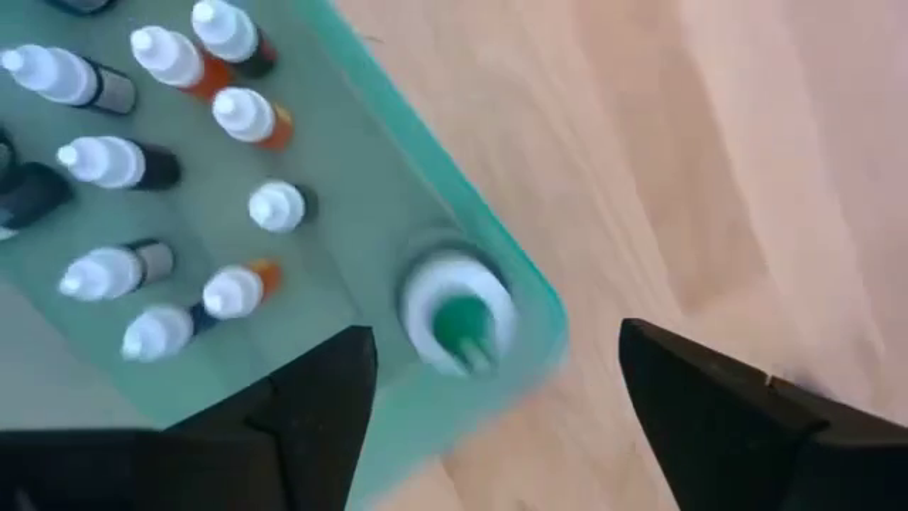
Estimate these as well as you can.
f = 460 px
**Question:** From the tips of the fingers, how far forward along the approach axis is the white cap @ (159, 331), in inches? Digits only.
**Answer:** 2.0

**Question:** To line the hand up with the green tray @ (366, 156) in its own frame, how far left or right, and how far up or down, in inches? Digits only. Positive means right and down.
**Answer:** (-2.0, -1.0)

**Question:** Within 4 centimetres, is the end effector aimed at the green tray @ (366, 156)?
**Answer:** no

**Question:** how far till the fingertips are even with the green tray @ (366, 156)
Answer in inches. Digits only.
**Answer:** 4.2

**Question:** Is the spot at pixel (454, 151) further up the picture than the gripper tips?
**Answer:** yes

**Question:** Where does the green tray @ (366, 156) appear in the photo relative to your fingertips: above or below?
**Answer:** above

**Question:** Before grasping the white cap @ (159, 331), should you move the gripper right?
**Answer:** no

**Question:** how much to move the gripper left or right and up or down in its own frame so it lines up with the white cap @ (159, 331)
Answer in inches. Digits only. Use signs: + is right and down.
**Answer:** (-4.7, 1.1)

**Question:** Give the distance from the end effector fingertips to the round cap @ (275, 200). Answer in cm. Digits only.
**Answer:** 10.4

